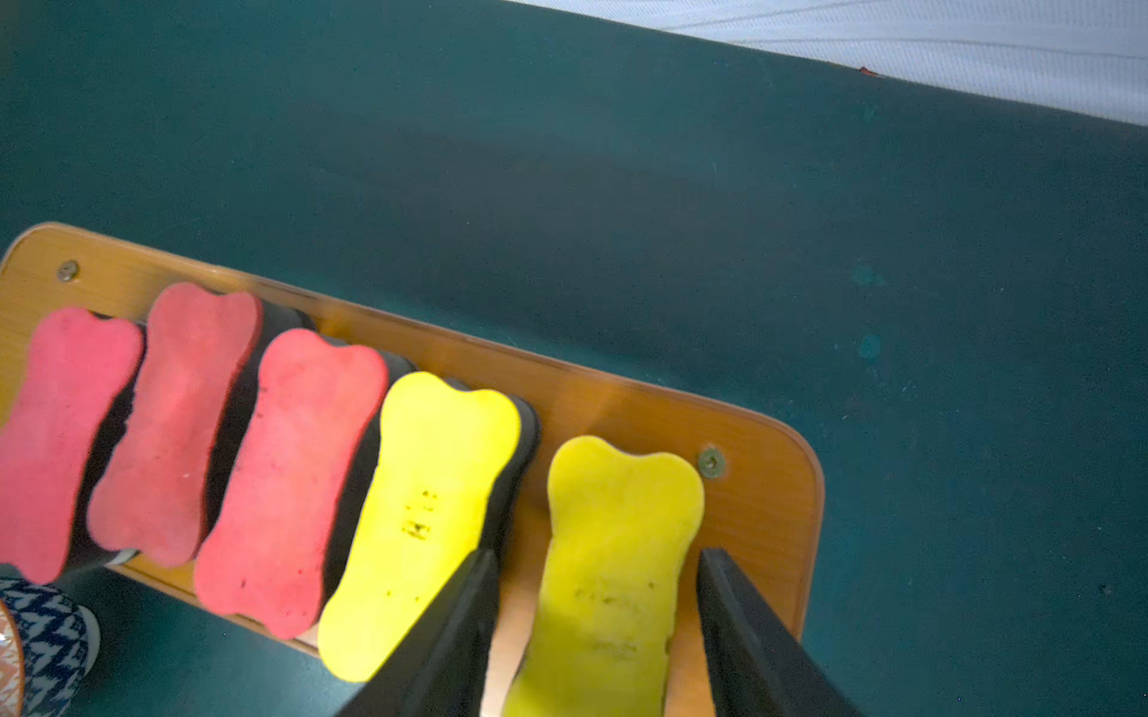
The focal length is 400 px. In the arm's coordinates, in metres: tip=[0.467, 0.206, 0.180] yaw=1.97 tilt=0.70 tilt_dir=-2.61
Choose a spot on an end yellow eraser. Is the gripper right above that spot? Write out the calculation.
End yellow eraser: at (620, 545)
Where the gripper would land: (602, 584)
Offset right in the image ≈ 0.004 m
Offset up in the image ≈ 0.009 m
Image right, in the arm's axes = (cos(yaw), sin(yaw)) = (cos(1.97), sin(1.97)) = (-0.389, 0.921)
Image up, in the arm's axes = (-sin(yaw), cos(yaw)) = (-0.921, -0.389)
Move = offset right × image right + offset up × image up = 0.004 × (-0.389, 0.921) + 0.009 × (-0.921, -0.389) = (-0.010, 0.000) m
Goal = tip + move = (0.467, 0.206) + (-0.010, 0.000) = (0.457, 0.206) m
Length of the move = √((-0.010)² + 0.000²) = 0.010 m
Lined up (within 0.02 m)? 0.010 < 0.02, so yes
